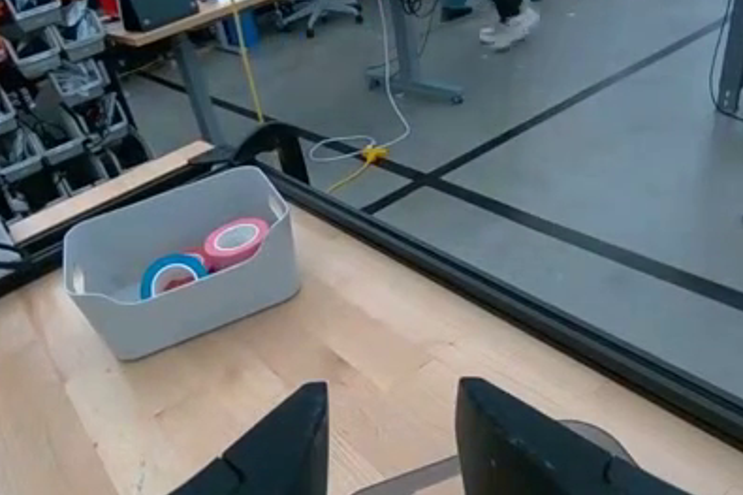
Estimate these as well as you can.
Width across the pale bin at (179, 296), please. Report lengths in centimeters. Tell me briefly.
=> Edge to edge, the pale bin at (179, 296) spans 18.1 cm.
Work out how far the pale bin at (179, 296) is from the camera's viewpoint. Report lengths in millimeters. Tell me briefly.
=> The pale bin at (179, 296) appears at a camera distance of 503 mm.
